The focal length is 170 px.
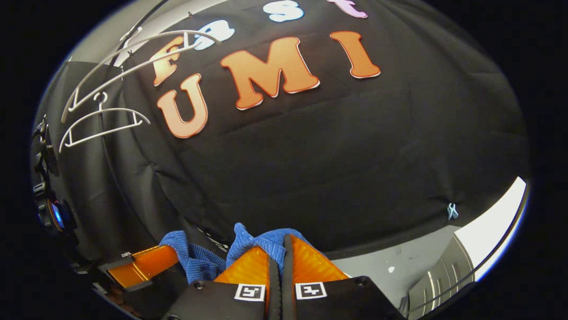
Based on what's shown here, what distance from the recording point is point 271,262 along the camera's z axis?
0.09 meters

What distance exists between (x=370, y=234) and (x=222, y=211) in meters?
0.94

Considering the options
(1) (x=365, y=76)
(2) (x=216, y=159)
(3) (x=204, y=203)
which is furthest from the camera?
(3) (x=204, y=203)

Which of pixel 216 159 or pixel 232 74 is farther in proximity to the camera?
pixel 216 159

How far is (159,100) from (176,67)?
0.715ft

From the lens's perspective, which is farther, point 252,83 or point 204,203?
point 204,203

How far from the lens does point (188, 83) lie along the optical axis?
0.65m

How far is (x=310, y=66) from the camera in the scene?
0.62 m

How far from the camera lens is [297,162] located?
0.75 metres

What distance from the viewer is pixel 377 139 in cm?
68.8

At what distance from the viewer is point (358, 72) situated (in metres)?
0.61

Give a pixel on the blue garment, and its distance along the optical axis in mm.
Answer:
(254, 243), 118 mm

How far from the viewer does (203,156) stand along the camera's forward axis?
2.525ft

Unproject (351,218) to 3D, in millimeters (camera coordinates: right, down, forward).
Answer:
(382, 371, 846)

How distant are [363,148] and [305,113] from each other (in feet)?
1.04

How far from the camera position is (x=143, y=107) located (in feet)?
1.98

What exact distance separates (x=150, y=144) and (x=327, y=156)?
2.844 ft

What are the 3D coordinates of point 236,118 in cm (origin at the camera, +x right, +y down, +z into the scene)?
(-20.5, -21.0, 70.0)
